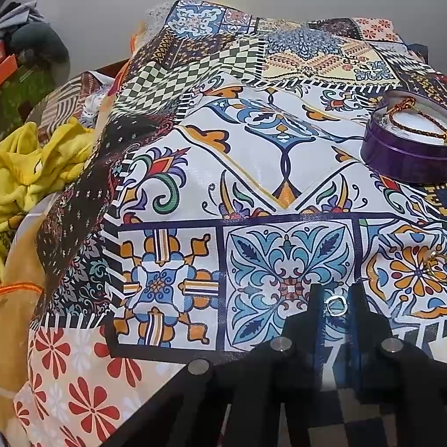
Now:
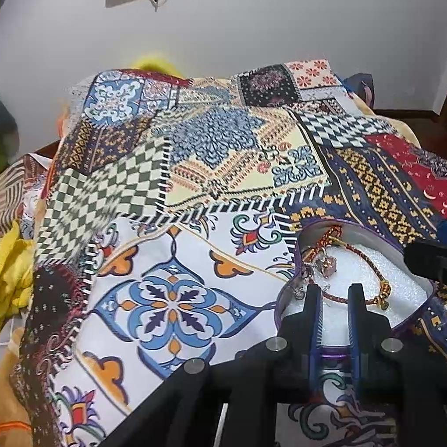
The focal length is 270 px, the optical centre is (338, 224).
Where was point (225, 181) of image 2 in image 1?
[315, 69]
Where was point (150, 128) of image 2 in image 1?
[236, 40]
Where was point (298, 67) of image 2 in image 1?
[364, 22]
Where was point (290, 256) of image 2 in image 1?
[370, 116]
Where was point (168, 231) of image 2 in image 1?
[265, 89]
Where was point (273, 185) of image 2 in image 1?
[355, 78]
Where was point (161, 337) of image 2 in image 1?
[269, 123]
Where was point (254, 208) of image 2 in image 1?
[340, 88]
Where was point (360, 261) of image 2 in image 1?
[429, 121]
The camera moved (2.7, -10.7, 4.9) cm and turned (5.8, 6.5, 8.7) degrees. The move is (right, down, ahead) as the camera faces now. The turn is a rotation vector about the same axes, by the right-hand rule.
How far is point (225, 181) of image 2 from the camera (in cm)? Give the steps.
In image 1: (315, 69)
Lens distortion: too large to triangulate
Estimated depth ≈ 25.1 cm
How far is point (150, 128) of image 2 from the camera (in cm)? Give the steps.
In image 1: (236, 40)
Lens distortion: too large to triangulate
Estimated depth ≈ 33.9 cm
